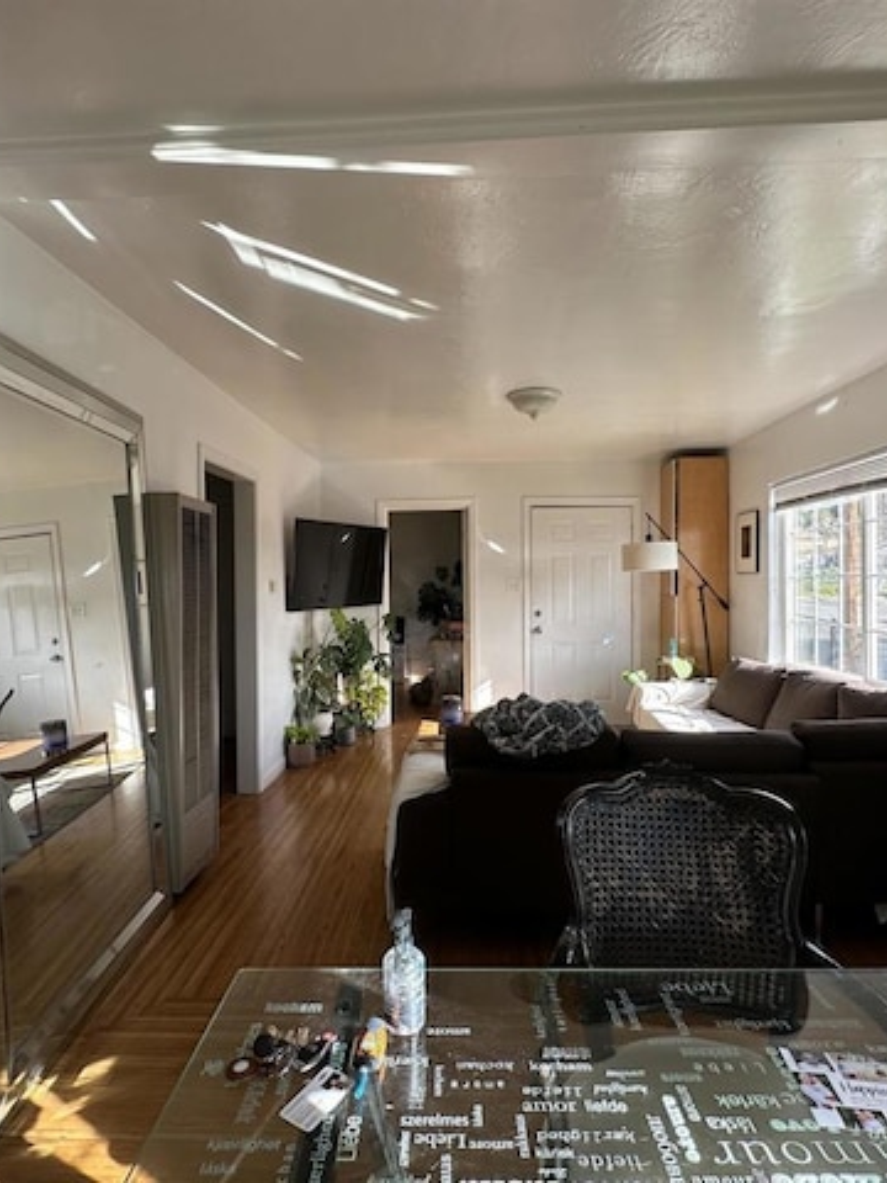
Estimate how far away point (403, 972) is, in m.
1.08
